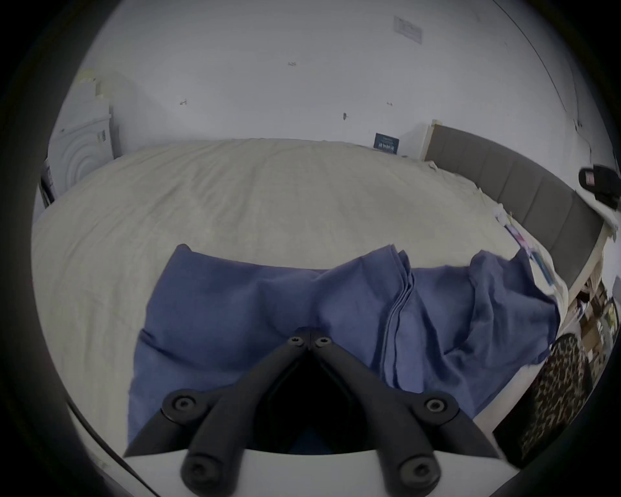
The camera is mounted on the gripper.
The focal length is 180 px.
Next, the distance between the point at 448,149 and the point at 386,203. Measure in cm. Answer in JSON. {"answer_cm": 92.0}
i need the depth for the point at 270,97
Measure in cm. Answer in JSON. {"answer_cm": 77.4}
What's the distance to the point at 448,149 from the camera position in cm? Answer in JSON. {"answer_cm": 74.9}
How much distance separates the camera from the point at 417,379 in cm? Answer in JSON. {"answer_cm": 9.8}
